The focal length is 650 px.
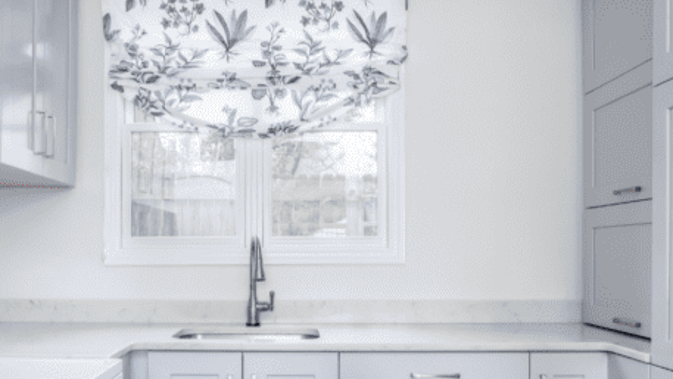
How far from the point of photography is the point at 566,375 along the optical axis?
2.23 metres

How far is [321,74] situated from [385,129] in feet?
1.18

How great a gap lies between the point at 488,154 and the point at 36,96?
1.82 metres

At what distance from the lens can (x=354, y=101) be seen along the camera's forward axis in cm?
281

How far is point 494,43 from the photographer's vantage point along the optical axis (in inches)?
117

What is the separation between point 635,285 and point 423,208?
87cm

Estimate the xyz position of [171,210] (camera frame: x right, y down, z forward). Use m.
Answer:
(-0.72, 0.09, 2.80)

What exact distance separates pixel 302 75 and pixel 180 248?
893 mm

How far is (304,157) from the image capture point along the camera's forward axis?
2872mm

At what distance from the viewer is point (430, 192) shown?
2873mm

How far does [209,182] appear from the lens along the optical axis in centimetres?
283

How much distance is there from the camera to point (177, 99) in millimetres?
2752

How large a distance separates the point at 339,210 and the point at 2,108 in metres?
1.41

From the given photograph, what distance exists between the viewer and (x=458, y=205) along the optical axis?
2878mm

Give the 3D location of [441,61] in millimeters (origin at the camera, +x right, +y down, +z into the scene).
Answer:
(435, -536, 2937)

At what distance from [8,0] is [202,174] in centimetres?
106

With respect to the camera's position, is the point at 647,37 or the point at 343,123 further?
the point at 343,123

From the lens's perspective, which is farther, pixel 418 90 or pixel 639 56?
pixel 418 90

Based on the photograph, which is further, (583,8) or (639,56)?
(583,8)

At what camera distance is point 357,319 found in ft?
9.10

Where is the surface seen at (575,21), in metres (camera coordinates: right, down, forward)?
(1.00, -0.70, 2.99)
